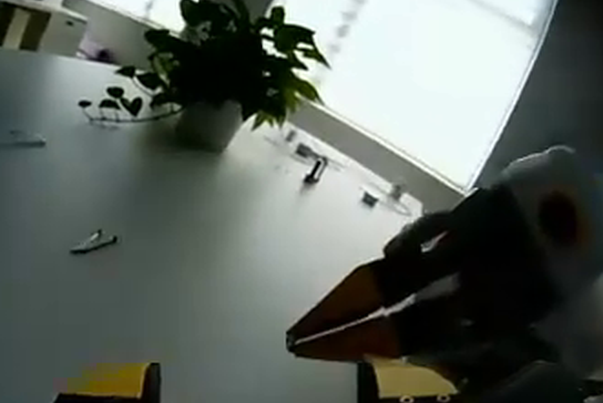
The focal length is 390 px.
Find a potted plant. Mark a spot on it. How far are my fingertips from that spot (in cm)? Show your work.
Where the fingertips would meet: pixel (262, 376), depth ≈ 11.6 cm
Potted plant: pixel (234, 68), depth ≈ 78.5 cm
Forward = object depth - fingertip depth = 78.5 - 11.6 = 66.9 cm
Right of the fingertips ≈ -4.2 cm
Down from the fingertips ≈ -32.7 cm
Total distance = sqrt(forward^2 + right^2 + down^2) = sqrt(66.9^2 + (-4.2)^2 + (-32.7)^2) = 74.6 cm
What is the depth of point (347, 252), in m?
0.69
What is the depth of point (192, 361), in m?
0.29
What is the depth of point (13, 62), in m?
0.78
